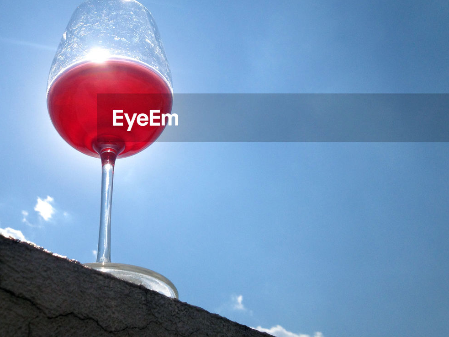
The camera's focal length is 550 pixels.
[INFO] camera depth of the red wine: 16 inches
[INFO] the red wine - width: 4 inches
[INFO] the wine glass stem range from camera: 14 inches
